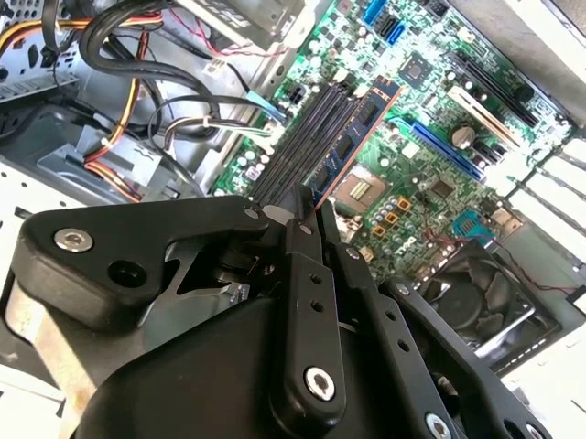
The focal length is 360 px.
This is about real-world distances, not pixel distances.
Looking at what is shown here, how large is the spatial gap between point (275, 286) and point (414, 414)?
0.045 m

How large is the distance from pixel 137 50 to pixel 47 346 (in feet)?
0.902

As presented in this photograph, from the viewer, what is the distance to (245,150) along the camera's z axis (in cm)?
33.0

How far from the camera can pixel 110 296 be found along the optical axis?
6.3 centimetres

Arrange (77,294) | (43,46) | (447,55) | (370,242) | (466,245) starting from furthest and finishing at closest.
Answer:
1. (370,242)
2. (466,245)
3. (447,55)
4. (43,46)
5. (77,294)

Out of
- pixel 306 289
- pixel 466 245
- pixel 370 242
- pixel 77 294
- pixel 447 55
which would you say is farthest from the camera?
pixel 370 242

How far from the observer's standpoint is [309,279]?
0.291 feet

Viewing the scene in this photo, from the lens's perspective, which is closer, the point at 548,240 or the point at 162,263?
the point at 162,263

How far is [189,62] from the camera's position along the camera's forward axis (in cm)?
30.7

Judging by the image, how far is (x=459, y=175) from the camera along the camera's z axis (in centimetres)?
34.9

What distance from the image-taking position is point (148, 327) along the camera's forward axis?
7.9cm

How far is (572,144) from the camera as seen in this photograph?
12.90 inches

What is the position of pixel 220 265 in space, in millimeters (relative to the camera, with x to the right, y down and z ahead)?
(-21, 14, 107)

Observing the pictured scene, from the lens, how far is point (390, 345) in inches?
3.13

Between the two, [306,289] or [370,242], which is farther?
[370,242]

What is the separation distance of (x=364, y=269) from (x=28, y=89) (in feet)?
0.871

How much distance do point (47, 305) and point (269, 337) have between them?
0.042 m

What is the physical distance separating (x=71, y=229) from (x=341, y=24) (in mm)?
277

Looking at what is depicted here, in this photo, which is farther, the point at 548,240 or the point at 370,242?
the point at 370,242

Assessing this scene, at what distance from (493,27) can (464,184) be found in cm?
14.1

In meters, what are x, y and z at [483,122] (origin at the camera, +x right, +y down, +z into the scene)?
(0.165, -0.083, 0.308)

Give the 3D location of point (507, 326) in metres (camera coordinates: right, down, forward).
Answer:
(0.154, 0.077, 0.256)

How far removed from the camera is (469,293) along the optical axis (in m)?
0.301
